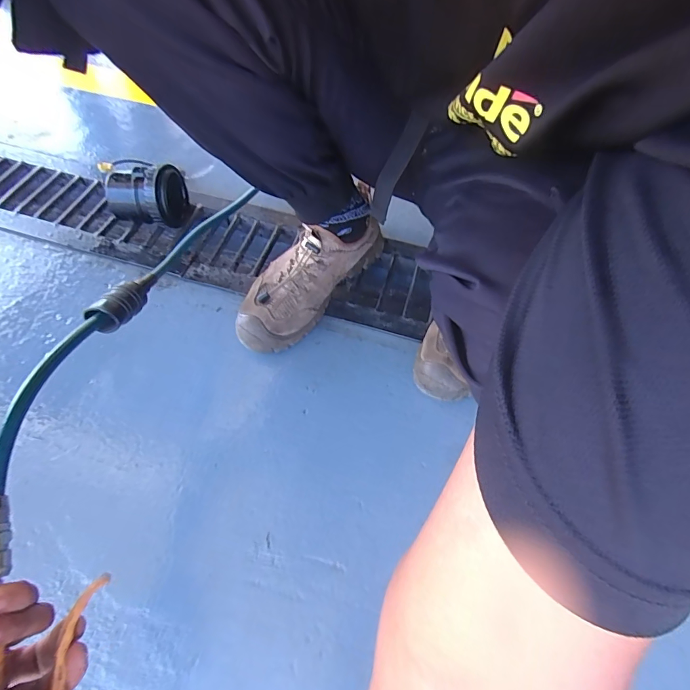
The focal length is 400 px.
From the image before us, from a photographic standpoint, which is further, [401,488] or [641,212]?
[401,488]

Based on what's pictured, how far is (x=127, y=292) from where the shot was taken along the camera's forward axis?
0.44m

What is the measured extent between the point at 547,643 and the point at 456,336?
0.466 ft

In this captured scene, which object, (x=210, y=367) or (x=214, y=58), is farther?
(x=210, y=367)

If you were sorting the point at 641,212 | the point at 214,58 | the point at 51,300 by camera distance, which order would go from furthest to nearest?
the point at 51,300 > the point at 214,58 > the point at 641,212

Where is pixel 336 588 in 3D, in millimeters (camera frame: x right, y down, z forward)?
(-10, 268, 438)

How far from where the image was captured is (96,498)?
0.47 m

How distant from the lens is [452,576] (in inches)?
5.26

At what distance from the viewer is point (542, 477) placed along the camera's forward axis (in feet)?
0.37

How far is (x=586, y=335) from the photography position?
0.11 m

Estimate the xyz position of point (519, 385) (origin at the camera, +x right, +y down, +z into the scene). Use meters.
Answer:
(0.055, 0.013, 0.126)

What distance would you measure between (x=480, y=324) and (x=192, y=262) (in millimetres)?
580

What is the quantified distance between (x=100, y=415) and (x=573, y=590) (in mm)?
571

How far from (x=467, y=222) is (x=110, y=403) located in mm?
521

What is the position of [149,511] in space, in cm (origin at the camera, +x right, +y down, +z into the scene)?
(-23.2, 19.8, 47.2)

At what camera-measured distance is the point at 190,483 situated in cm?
48.9

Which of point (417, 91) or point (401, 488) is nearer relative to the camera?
point (417, 91)

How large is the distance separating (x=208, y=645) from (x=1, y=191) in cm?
85.4

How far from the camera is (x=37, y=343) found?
1.906 ft

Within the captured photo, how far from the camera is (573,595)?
110 millimetres

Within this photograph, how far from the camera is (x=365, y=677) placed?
39.6 cm

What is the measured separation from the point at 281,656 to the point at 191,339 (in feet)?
1.35

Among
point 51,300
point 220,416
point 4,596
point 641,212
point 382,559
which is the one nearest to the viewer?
point 641,212
